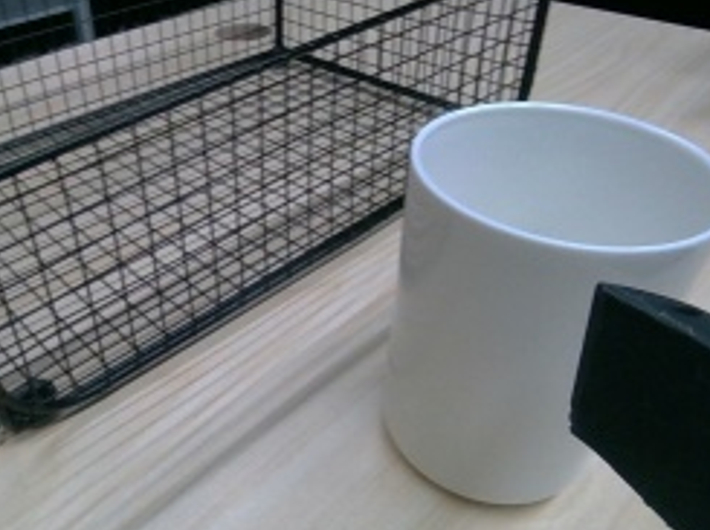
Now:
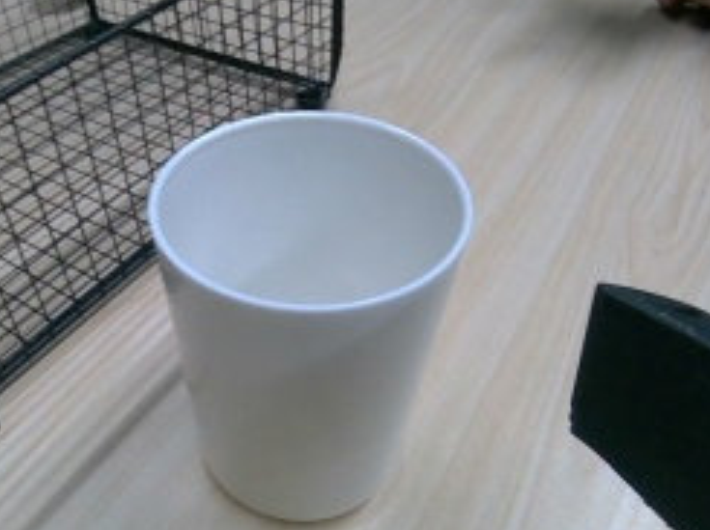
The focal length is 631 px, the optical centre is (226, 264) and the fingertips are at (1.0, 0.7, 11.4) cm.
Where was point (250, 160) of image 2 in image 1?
[481, 146]
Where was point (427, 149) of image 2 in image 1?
[680, 142]
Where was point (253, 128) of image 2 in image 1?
[483, 116]
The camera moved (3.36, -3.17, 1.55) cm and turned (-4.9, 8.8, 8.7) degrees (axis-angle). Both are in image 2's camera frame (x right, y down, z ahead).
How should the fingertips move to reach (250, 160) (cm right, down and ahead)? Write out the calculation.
Same point in image 1: (481, 146)
Lens distortion: small
Without the rotation = (481, 146) rotated by (4.9, -8.8, -8.7) degrees = (355, 67)
Disparity in x = 355 - 250 = 105 px
Pixels from centre = 355 - 226 = 129 px
Depth = (focal length * move right - pixels from centre * move ahead) / disparity = (631 * 3.36 - 129 * 1.55) / 105 = (2120.16 - 199.95) / 105 = 1920.21 / 105 = 18.3 cm
Right of the camera = (x - centre x) * depth / focal length = (250 - 226) * 18.3 / 631 = 0.7 cm
Down from the camera = (y - centre y) * depth / focal length = (160 - 264) * 18.3 / 631 = -3.0 cm
Offset = (right, down, depth) - fingertips = (0.7, -3.0, 18.3) - (1.0, 0.7, 11.4) = (-0.3, -3.7, 6.9) cm
Between the fingers? no
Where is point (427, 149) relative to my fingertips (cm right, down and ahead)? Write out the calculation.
Same point in image 1: (680, 142)
Lens distortion: small
Without the rotation = (680, 142) rotated by (4.9, -8.8, -8.7) degrees = (530, 42)
Disparity in y = 42 - 149 = -107 px
Pixels from centre = 42 - 264 = -222 px
Depth = (focal length * move down - pixels from centre * move ahead) / disparity = (631 * (-3.17) - (-222) * 1.55) / (-107) = (-2000.27 - (-344.1)) / (-107) = -1656.17 / (-107) = 15.5 cm
Right of the camera = (x - centre x) * depth / focal length = (427 - 226) * 15.5 / 631 = 4.9 cm
Down from the camera = (y - centre y) * depth / focal length = (149 - 264) * 15.5 / 631 = -2.8 cm
Offset = (right, down, depth) - fingertips = (4.9, -2.8, 15.5) - (1.0, 0.7, 11.4) = (3.9, -3.5, 4.1) cm
Between the fingers? no
